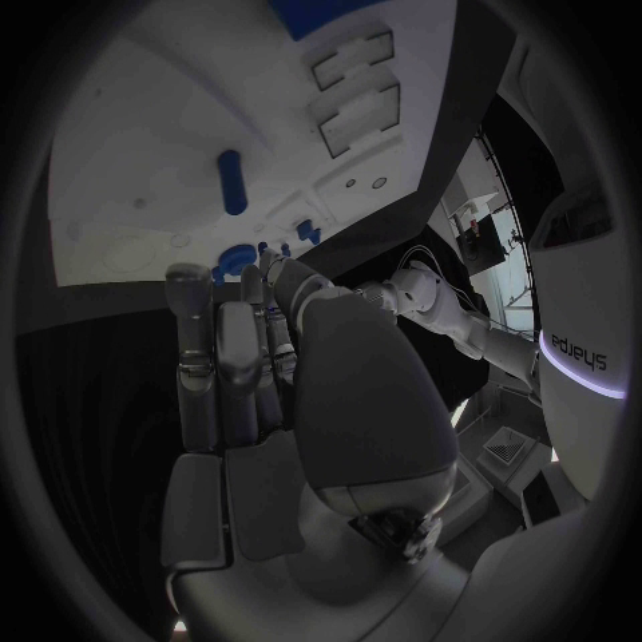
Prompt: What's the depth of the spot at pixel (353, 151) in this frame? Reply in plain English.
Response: The depth of the spot at pixel (353, 151) is 151mm.

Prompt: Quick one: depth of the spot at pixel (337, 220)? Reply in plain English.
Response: The spot at pixel (337, 220) is at a depth of 290mm.

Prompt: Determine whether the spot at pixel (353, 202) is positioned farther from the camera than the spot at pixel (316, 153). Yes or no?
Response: yes

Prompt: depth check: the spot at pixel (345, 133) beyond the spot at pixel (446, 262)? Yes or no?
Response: no

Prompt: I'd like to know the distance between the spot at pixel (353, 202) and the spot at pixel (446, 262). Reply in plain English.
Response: The distance from the spot at pixel (353, 202) to the spot at pixel (446, 262) is 1441mm.

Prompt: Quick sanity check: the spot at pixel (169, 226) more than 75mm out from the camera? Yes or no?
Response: yes

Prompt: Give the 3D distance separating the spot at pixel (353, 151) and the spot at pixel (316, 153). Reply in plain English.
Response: The 3D distance between the spot at pixel (353, 151) and the spot at pixel (316, 153) comes to 41mm.

